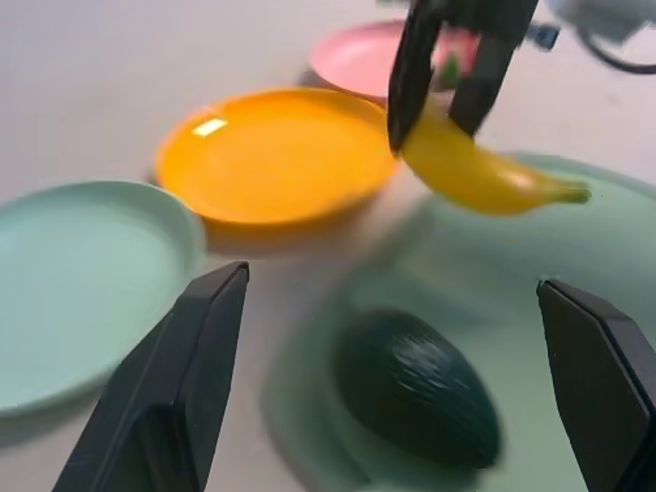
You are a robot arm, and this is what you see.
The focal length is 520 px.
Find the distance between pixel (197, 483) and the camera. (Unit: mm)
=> Close to 88 mm.
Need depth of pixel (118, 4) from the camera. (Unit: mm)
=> I'd estimate 766 mm.
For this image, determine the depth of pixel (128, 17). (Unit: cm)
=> Roughly 72.5 cm from the viewpoint.
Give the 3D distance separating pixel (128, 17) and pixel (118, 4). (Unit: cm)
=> Roughly 6.3 cm.
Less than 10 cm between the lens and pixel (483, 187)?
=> no
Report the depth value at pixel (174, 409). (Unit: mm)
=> 79 mm or so.
